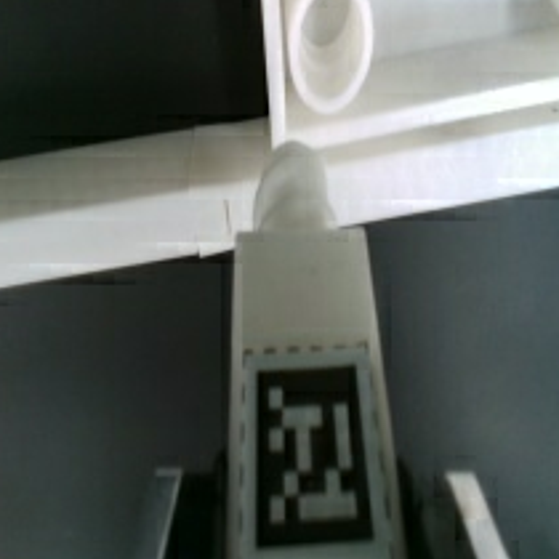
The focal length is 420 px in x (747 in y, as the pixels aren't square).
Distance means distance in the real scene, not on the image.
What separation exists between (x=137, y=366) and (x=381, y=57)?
176mm

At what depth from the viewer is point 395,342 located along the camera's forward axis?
0.887 ft

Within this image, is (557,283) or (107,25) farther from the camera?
(557,283)

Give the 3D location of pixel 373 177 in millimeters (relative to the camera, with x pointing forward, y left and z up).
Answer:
(188, -42, 26)

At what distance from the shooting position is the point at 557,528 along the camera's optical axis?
37.2 centimetres

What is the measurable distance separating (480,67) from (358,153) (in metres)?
0.059

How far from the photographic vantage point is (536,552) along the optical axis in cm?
38.7

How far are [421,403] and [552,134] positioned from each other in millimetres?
141

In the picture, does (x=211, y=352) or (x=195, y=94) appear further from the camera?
(x=211, y=352)

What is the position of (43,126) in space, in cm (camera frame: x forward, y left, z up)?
(20.2, 11.1, 4.1)

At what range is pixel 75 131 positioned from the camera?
20.4 centimetres

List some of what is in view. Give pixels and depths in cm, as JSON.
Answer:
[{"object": "empty socket", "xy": [328, 25], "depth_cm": 18.4}]

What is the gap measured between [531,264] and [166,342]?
22.2 centimetres

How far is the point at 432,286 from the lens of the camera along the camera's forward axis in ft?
0.834

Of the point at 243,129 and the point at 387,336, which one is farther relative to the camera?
the point at 387,336

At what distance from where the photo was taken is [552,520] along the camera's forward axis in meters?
0.367

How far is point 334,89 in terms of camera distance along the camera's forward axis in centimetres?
17.4

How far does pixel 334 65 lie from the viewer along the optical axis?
0.179m
